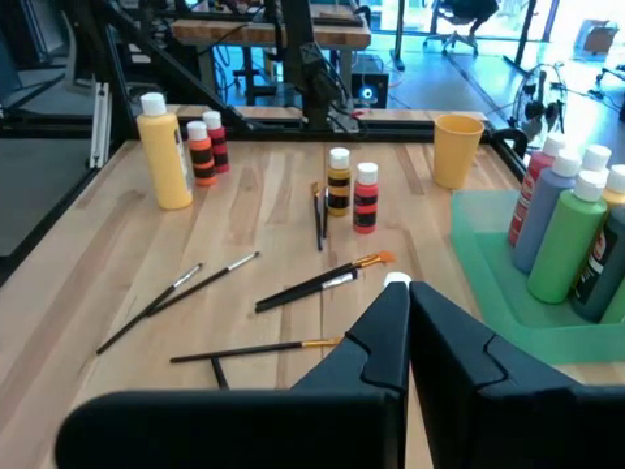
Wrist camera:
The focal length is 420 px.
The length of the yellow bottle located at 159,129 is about 16.1 centimetres.
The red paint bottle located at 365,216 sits 58.2 centimetres from the camera.
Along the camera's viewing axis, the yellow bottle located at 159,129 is 54.9 centimetres out.
